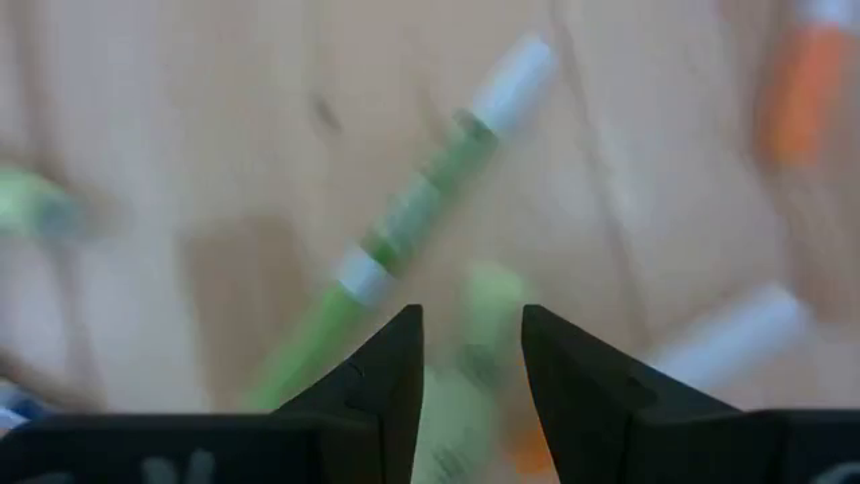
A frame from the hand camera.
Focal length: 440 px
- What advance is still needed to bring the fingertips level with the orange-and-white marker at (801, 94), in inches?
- 1.3 inches
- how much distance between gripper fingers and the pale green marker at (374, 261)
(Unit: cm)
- 3.7 centimeters
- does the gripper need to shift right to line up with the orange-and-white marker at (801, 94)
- yes
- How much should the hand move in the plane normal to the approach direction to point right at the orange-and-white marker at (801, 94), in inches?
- 3.7 inches right, 2.1 inches up
